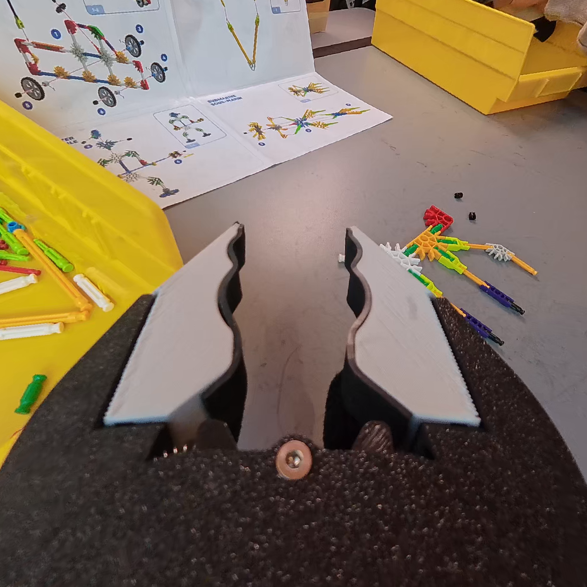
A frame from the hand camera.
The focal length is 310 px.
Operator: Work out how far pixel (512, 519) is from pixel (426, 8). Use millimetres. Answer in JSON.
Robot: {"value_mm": 570}
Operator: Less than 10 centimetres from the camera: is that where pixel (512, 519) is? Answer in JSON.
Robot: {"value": true}
